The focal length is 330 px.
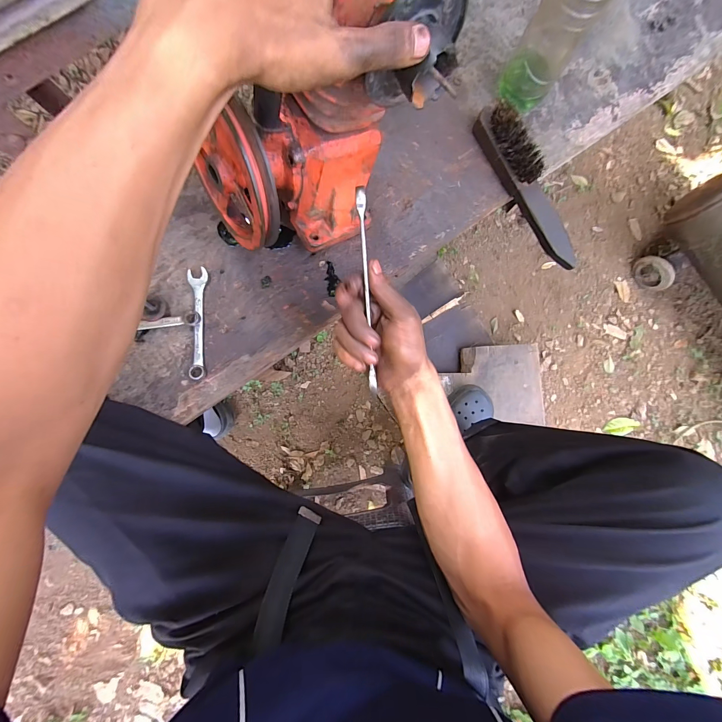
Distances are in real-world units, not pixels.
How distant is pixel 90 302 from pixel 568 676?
1.232 ft

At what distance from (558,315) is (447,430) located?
74.7cm

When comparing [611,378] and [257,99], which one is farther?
[611,378]

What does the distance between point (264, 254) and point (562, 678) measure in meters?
0.49

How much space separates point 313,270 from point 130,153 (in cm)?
29.4

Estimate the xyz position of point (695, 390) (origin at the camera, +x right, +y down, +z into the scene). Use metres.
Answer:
(0.905, 0.079, 0.886)

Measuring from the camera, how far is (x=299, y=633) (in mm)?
359

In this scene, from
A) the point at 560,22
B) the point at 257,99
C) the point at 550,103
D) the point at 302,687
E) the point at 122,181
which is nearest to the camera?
the point at 122,181

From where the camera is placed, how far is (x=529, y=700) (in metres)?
0.24

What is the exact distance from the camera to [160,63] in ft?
0.49

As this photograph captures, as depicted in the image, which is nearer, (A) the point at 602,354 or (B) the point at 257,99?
(B) the point at 257,99

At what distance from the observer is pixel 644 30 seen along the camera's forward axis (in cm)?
46.2

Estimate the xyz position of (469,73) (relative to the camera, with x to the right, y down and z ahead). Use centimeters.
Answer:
(14.9, -39.6, 45.1)

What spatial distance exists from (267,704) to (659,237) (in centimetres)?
121.4

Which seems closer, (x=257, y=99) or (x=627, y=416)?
(x=257, y=99)

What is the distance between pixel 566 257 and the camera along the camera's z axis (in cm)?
43.3

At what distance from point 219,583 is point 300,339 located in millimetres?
294

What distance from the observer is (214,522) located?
37.6 centimetres

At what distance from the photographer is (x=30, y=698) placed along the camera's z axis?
2.472 ft

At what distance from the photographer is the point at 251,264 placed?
1.416 feet

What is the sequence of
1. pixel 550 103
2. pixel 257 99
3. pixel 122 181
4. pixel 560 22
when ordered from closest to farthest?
pixel 122 181 < pixel 257 99 < pixel 560 22 < pixel 550 103

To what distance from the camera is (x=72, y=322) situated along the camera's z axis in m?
0.14

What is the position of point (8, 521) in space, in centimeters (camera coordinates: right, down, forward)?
(-14.2, 6.5, 13.2)
